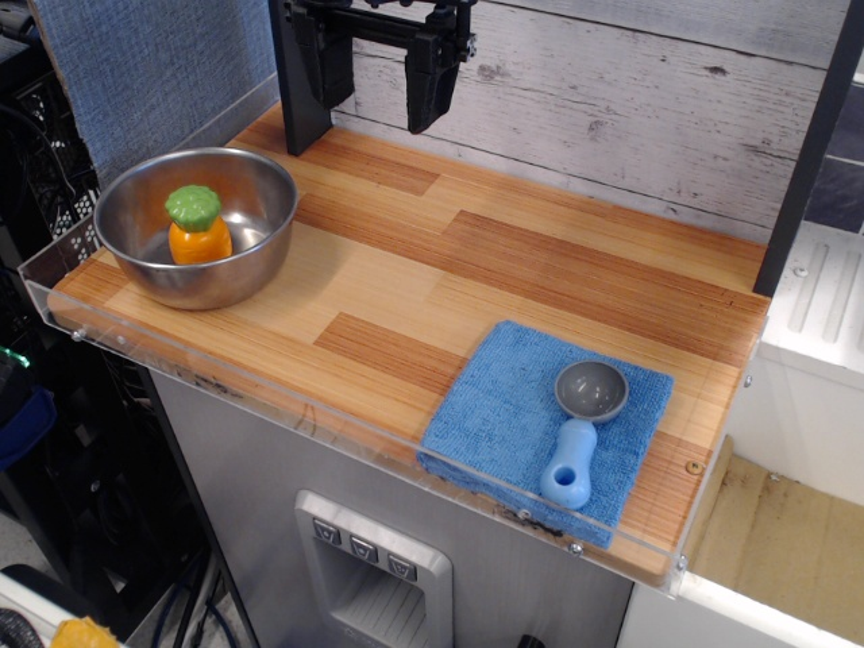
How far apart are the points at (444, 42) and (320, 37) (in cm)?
6.6
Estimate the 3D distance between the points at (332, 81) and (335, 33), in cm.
2.6
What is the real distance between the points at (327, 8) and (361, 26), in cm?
2.3
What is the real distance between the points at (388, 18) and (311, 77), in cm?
5.1
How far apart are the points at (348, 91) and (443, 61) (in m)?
0.075
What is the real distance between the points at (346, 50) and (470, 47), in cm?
7.8
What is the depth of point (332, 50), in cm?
41.1
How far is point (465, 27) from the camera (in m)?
0.365
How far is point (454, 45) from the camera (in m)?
0.369
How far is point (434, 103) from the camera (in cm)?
38.7
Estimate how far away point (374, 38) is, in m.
0.388
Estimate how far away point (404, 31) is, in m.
0.378
